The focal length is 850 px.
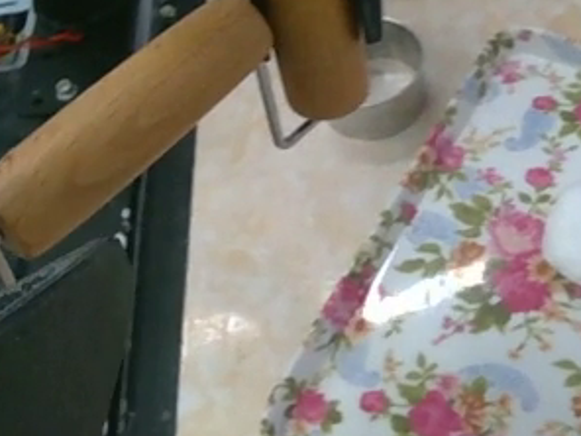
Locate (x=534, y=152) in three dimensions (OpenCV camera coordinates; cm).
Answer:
(14.1, -3.8, 47.3)

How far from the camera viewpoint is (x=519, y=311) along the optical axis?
42.5 cm

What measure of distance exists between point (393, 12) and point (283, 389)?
270mm

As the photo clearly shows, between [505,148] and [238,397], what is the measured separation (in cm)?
20.1

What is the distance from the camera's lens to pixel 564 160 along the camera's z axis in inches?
18.37

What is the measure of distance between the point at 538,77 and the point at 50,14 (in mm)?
332

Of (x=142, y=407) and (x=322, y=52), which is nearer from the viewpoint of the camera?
(x=322, y=52)

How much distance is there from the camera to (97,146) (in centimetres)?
21.7

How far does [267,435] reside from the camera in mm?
411

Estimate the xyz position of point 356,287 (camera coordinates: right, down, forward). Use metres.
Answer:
(0.036, 0.036, 0.450)

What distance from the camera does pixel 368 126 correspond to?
0.497m

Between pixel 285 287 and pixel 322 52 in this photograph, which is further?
pixel 285 287

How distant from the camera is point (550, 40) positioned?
1.635 ft

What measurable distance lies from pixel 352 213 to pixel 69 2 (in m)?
0.250

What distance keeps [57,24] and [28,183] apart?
418 millimetres

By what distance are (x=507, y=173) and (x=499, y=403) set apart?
13.2cm

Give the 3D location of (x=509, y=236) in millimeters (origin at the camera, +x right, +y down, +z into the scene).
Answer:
(118, 10, 448)

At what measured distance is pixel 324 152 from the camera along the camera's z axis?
0.509 m

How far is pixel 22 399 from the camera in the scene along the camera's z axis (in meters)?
0.111

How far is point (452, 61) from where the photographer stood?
52.6 centimetres
